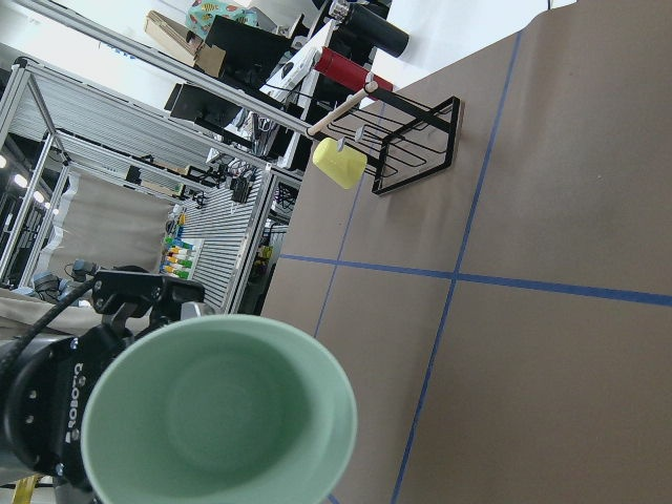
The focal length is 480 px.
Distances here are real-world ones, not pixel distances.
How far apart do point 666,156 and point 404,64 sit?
95.1 centimetres

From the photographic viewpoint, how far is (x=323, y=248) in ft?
3.82

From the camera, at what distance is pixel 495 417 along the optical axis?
0.57m

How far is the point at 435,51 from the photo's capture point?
1190 mm

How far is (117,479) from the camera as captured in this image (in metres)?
0.15

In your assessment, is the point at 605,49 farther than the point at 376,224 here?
No

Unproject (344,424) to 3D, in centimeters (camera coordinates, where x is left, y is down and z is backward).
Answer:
(-0.3, 5.8, -16.1)

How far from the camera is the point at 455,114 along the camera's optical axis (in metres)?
0.83

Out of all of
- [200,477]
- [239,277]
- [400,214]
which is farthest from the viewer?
[239,277]

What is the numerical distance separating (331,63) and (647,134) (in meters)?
0.91

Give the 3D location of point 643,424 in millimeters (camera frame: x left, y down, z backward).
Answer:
(-271, 154, -426)

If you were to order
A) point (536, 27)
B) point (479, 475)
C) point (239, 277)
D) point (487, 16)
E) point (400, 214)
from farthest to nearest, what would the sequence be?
point (239, 277) → point (487, 16) → point (400, 214) → point (536, 27) → point (479, 475)

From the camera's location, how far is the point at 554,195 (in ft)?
1.94

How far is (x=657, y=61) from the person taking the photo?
0.52 metres

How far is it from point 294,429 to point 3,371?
0.16m

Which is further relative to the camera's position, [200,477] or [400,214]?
[400,214]

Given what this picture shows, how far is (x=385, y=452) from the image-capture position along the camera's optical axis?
72.6 centimetres

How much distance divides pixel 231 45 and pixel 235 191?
629mm

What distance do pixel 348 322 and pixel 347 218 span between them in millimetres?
263

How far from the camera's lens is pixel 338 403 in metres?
0.17

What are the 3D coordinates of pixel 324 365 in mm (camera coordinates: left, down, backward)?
(4, 40, -166)

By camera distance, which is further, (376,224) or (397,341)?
(376,224)

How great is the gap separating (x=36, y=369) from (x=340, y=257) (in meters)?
0.83
